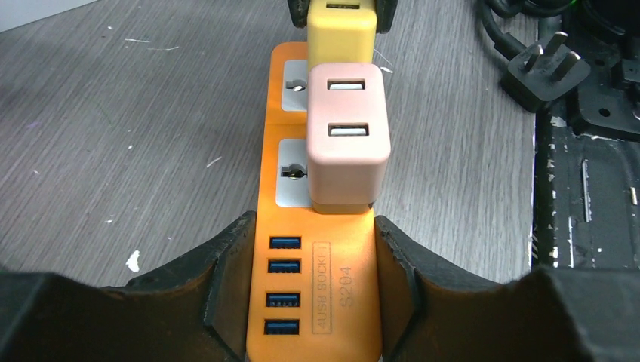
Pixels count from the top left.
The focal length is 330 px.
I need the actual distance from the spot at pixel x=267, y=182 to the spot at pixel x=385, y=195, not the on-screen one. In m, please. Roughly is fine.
About 0.07 meters.
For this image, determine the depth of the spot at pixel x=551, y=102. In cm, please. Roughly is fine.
Close to 19 centimeters.
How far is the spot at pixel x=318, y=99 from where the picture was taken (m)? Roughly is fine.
I'd estimate 0.10 meters.
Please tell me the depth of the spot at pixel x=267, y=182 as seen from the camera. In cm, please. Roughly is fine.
Looks like 14 centimeters.
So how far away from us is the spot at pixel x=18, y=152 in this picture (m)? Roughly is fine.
It's about 0.18 meters away.
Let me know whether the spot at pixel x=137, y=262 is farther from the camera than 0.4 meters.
no
